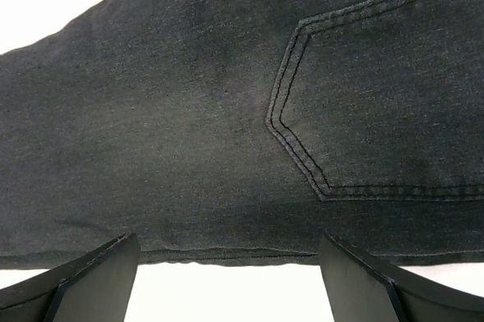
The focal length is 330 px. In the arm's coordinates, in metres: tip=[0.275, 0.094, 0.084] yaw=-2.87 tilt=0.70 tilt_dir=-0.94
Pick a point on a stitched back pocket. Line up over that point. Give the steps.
Stitched back pocket: at (380, 111)
Spot straight below the gripper: (260, 204)
Offset right in the picture ≈ 0.070 m
Offset up in the picture ≈ 0.060 m
Picture right, in the arm's axes = (cos(yaw), sin(yaw)) = (cos(-2.87), sin(-2.87)) = (-0.963, -0.268)
Picture up, in the arm's axes = (-sin(yaw), cos(yaw)) = (0.268, -0.963)
Move = offset right × picture right + offset up × picture up = 0.070 × (-0.963, -0.268) + 0.060 × (0.268, -0.963) = (-0.051, -0.077) m
New position = tip + move = (0.275, 0.094) + (-0.051, -0.077) = (0.224, 0.017) m
Length of the move = √((-0.051)² + (-0.077)²) = 0.092 m
Lined up before the move (within 0.02 m)? 0.092 ≥ 0.02, so no
